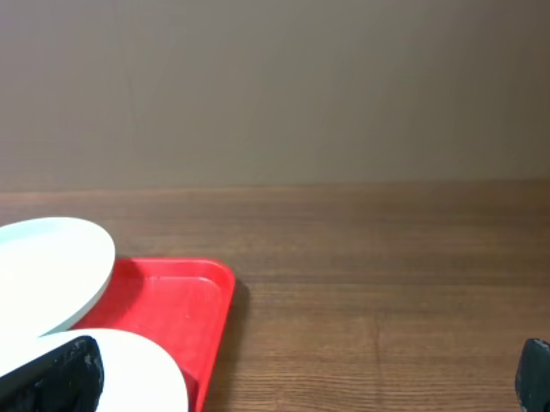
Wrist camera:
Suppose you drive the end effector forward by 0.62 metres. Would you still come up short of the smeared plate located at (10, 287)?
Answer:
No.
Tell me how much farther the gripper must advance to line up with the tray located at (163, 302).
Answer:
Roughly 0.247 metres.
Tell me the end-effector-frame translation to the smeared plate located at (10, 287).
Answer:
Left by 0.287 metres, down by 0.174 metres, forward by 0.263 metres.
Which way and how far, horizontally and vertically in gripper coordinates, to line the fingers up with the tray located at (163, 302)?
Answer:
Left by 0.135 metres, down by 0.178 metres.
